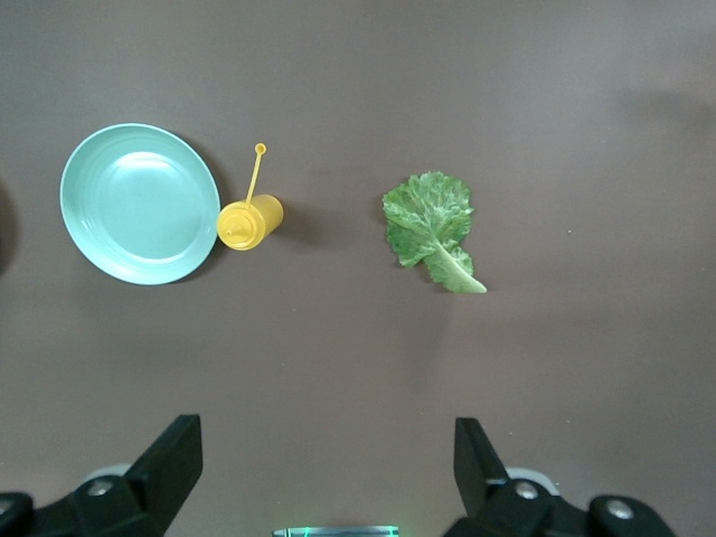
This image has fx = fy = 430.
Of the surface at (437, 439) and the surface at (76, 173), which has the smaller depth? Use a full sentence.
Comparing the surface at (437, 439) and the surface at (76, 173), the smaller distance from the camera belongs to the surface at (76, 173).

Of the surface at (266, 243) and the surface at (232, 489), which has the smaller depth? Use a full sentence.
Comparing the surface at (266, 243) and the surface at (232, 489), the smaller distance from the camera belongs to the surface at (266, 243).

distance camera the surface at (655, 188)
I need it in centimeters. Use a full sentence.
The distance from the camera to the surface at (655, 188) comes out to 55.5 centimetres.

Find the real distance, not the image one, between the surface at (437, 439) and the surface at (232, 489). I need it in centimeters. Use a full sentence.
The vector from the surface at (437, 439) to the surface at (232, 489) has a length of 32.3 centimetres.

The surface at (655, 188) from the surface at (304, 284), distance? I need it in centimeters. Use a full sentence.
From the surface at (655, 188) to the surface at (304, 284) it is 47.4 centimetres.

